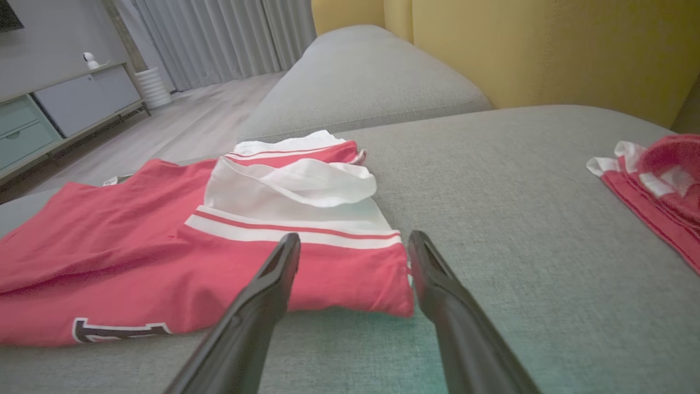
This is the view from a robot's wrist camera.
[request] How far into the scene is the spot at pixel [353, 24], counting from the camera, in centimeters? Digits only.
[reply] 226.5
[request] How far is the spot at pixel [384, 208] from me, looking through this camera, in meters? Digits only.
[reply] 0.211
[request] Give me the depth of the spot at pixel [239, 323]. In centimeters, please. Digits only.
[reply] 6.8
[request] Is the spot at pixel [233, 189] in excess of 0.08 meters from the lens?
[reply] Yep
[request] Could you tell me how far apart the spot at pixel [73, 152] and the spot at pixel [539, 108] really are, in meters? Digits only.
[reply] 2.964
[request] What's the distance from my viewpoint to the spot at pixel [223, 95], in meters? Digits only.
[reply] 2.693
